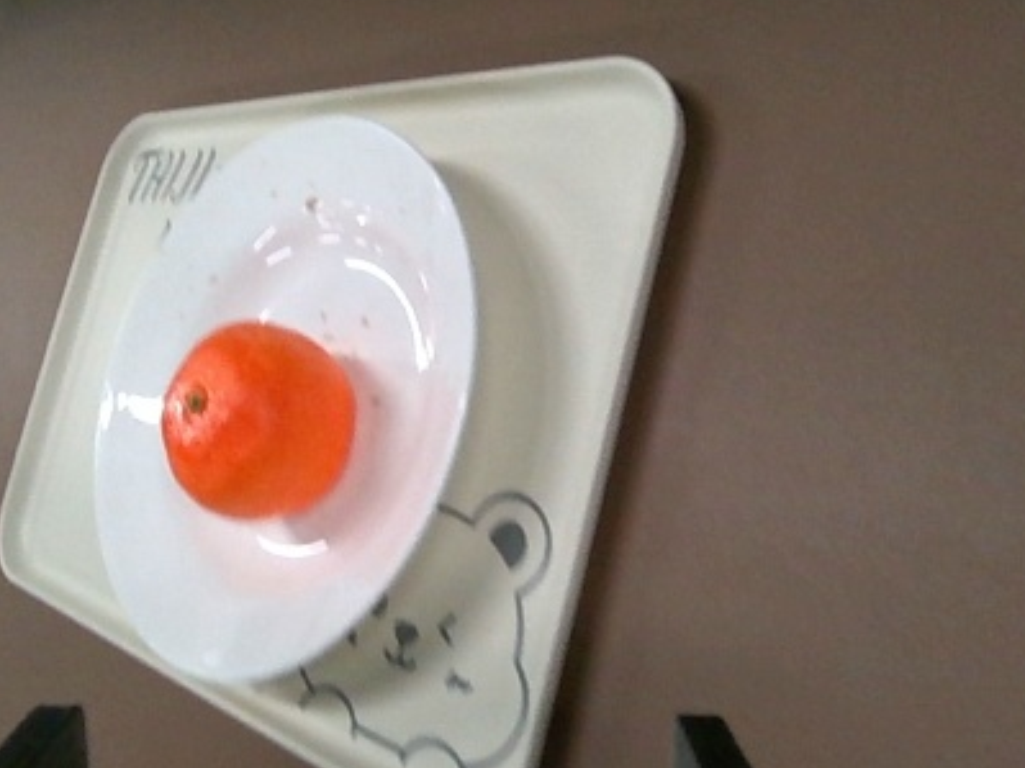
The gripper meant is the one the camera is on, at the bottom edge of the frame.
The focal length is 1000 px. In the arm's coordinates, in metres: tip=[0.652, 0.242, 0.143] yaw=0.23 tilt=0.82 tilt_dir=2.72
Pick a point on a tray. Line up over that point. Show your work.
Tray: at (422, 710)
Going straight down, the gripper lands at: (764, 727)
Offset right in the image ≈ -0.123 m
Offset up in the image ≈ 0.007 m
Image right, in the arm's axes = (cos(yaw), sin(yaw)) = (cos(0.23), sin(0.23)) = (0.974, 0.228)
Image up, in the arm's axes = (-sin(yaw), cos(yaw)) = (-0.228, 0.974)
Move = offset right · image right + offset up · image up = -0.123 · (0.974, 0.228) + 0.007 · (-0.228, 0.974) = (-0.121, -0.021) m
Target = tip + move = (0.652, 0.242) + (-0.121, -0.021) = (0.531, 0.221) m
Distance to move = √((-0.121)² + (-0.021)²) = 0.123 m
Lined up to begin with (within 0.02 m)? 0.123 ≥ 0.02, so no
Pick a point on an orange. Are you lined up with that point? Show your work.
Orange: at (260, 401)
Going straight down, the gripper lands at: (764, 727)
Offset right in the image ≈ -0.153 m
Offset up in the image ≈ 0.114 m
Image right, in the arm's axes = (cos(yaw), sin(yaw)) = (cos(0.23), sin(0.23)) = (0.974, 0.228)
Image up, in the arm's axes = (-sin(yaw), cos(yaw)) = (-0.228, 0.974)
Move = offset right · image right + offset up · image up = -0.153 · (0.974, 0.228) + 0.114 · (-0.228, 0.974) = (-0.175, 0.076) m
Target = tip + move = (0.652, 0.242) + (-0.175, 0.076) = (0.477, 0.318) m
Distance to move = √((-0.175)² + 0.076²) = 0.191 m
Lined up (within 0.02 m)? 0.191 ≥ 0.02, so no
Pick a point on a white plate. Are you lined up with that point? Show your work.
White plate: at (324, 229)
Going straight down, the gripper lands at: (764, 727)
Offset right in the image ≈ -0.164 m
Offset up in the image ≈ 0.203 m
Image right, in the arm's axes = (cos(yaw), sin(yaw)) = (cos(0.23), sin(0.23)) = (0.974, 0.228)
Image up, in the arm's axes = (-sin(yaw), cos(yaw)) = (-0.228, 0.974)
Move = offset right · image right + offset up · image up = -0.164 · (0.974, 0.228) + 0.203 · (-0.228, 0.974) = (-0.206, 0.160) m
Target = tip + move = (0.652, 0.242) + (-0.206, 0.160) = (0.446, 0.402) m
Distance to move = √((-0.206)² + 0.160²) = 0.261 m
Lined up (within 0.02 m)? 0.261 ≥ 0.02, so no
